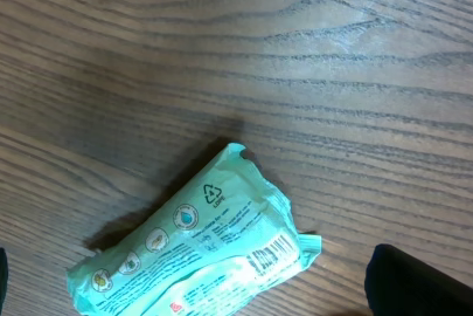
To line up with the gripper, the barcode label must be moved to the left in this image.
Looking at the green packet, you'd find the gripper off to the left in this shot.
